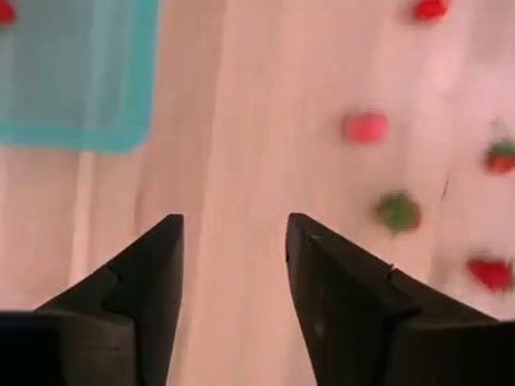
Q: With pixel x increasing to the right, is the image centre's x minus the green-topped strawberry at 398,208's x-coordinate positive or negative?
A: negative
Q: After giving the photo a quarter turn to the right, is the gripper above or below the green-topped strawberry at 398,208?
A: above
